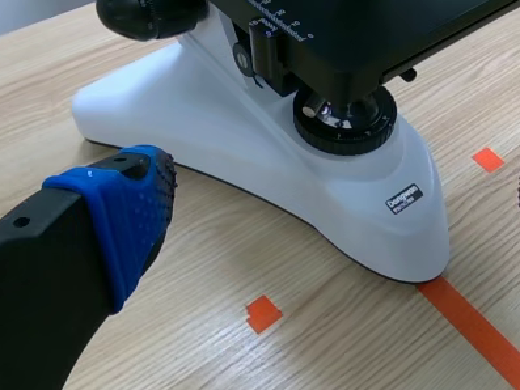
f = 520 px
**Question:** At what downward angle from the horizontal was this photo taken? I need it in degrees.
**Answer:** Approximately 54 deg.

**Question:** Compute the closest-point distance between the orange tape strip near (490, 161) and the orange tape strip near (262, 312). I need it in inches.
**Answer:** Approximately 7.7 in.

